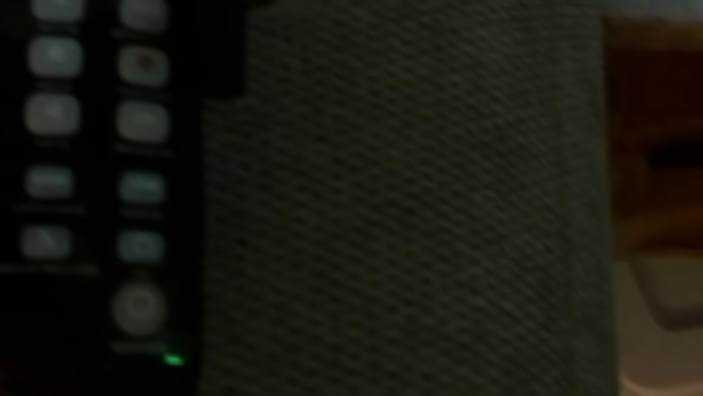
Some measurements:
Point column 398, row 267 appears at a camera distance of 0.186 m.
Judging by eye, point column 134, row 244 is 0.141 m from the camera.
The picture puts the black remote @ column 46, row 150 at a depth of 0.140 m.
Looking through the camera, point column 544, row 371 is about 0.198 m away.
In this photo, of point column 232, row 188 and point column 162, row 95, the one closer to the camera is point column 162, row 95.
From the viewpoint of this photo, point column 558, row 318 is 0.205 m away.
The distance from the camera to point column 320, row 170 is 0.187 m.
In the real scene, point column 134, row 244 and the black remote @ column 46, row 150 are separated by 0.020 m, point to point.
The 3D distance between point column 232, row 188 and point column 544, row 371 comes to 0.074 m.
